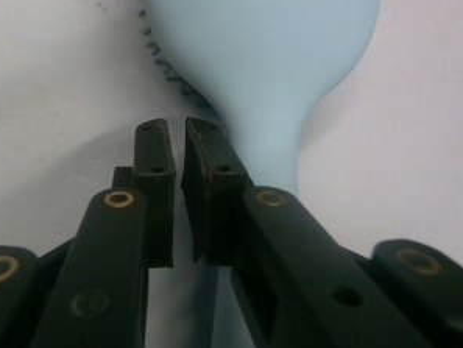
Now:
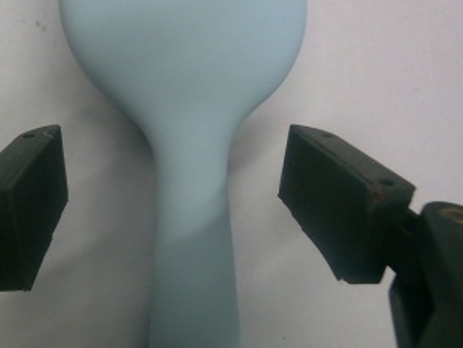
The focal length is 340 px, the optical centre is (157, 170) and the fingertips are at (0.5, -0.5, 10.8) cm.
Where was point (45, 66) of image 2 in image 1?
[106, 47]
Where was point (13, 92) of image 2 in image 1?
[75, 73]
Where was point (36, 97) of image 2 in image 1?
[97, 78]
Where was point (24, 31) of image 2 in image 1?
[85, 12]
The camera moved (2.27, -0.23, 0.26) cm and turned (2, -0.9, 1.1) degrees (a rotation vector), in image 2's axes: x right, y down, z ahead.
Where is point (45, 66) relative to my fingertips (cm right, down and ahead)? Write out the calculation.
Match in image 1: (106, 47)
Lens distortion: small
With the camera's turn undone = (106, 47) rotated by (-2, 0.9, -1.1) degrees = (110, 61)
Shift in x = 110 - 45 = 65 px
Pixels from centre = 110 - 157 = -47 px
Depth = (focal length * move right - pixels from centre * move ahead) / shift = (340 * 2.27 - (-47) * 0.26) / 65 = (771.8 - (-12.22)) / 65 = 784.02 / 65 = 12.1 cm
Right of the camera = (x - centre x) * depth / focal length = (45 - 157) * 12.1 / 340 = -4.0 cm
Down from the camera = (y - centre y) * depth / focal length = (66 - 170) * 12.1 / 340 = -3.7 cm
From the fingertips = (right, down, depth) - fingertips = (-4.0, -3.7, 12.1) - (0.5, -0.5, 10.8) = (-4.5, -3.2, 1.3) cm
Is that point where the fingertips would close? no
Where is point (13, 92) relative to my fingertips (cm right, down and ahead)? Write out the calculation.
Match in image 1: (75, 73)
Lens distortion: small
With the camera's turn undone = (75, 73) rotated by (-2, 0.9, -1.1) degrees = (80, 88)
Shift in x = 80 - 13 = 67 px
Pixels from centre = 80 - 157 = -77 px
Depth = (focal length * move right - pixels from centre * move ahead) / shift = (340 * 2.27 - (-77) * 0.26) / 67 = (771.8 - (-20.02)) / 67 = 791.82 / 67 = 11.8 cm
Right of the camera = (x - centre x) * depth / focal length = (13 - 157) * 11.8 / 340 = -5.0 cm
Down from the camera = (y - centre y) * depth / focal length = (92 - 170) * 11.8 / 340 = -2.7 cm
From the fingertips = (right, down, depth) - fingertips = (-5.0, -2.7, 11.8) - (0.5, -0.5, 10.8) = (-5.5, -2.2, 1.0) cm
Is that point where the fingertips would close? no
